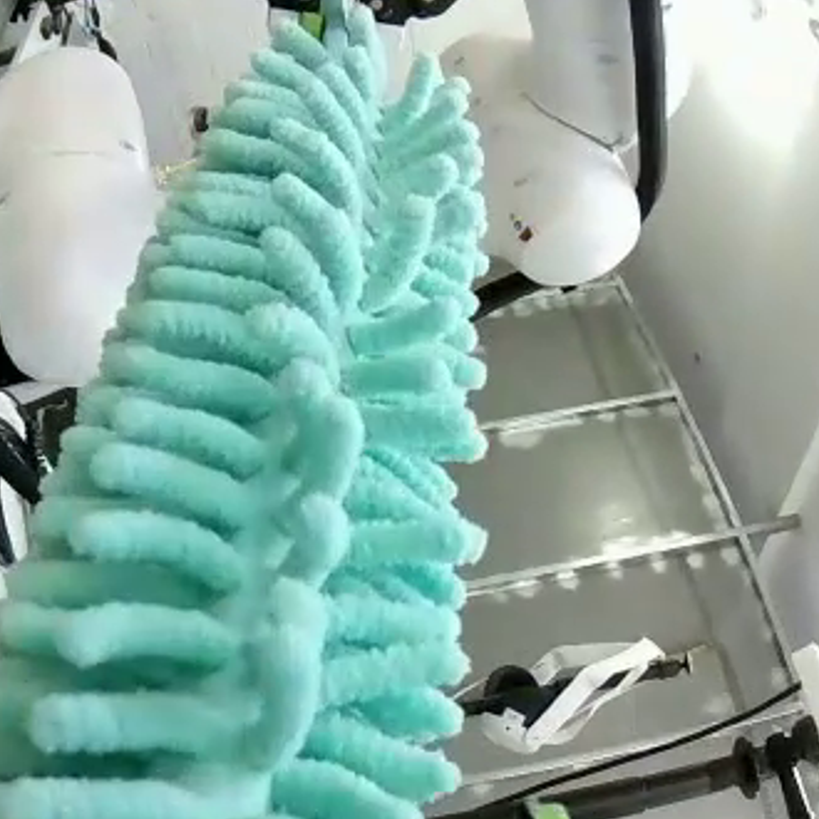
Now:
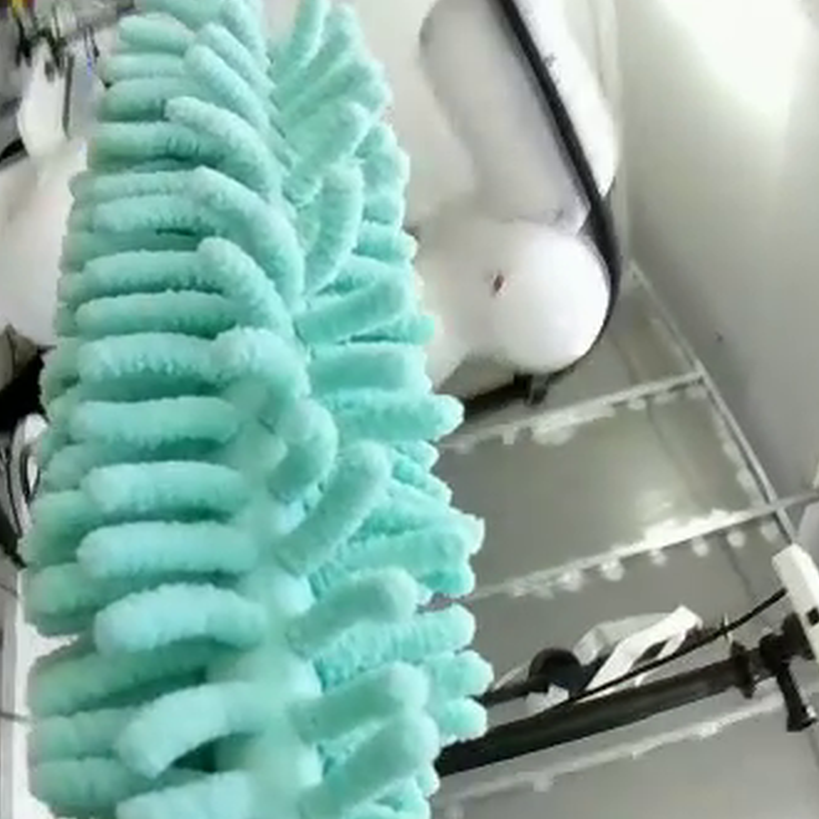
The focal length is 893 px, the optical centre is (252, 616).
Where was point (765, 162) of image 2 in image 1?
[765, 193]
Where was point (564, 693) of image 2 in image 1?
[520, 718]
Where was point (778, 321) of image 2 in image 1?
[759, 349]
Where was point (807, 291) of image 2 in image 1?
[793, 323]
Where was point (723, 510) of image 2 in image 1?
[685, 531]
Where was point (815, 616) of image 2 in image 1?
out of view
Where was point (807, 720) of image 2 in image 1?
out of view
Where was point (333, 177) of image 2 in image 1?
moved
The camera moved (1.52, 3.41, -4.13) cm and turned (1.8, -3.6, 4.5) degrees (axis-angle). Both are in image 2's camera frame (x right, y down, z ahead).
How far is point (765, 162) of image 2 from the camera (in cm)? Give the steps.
In image 1: (765, 193)
Lens distortion: too large to triangulate
Depth ≈ 196.9 cm
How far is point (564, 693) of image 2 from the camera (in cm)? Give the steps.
In image 1: (520, 718)
Lens distortion: too large to triangulate
Depth ≈ 116.5 cm
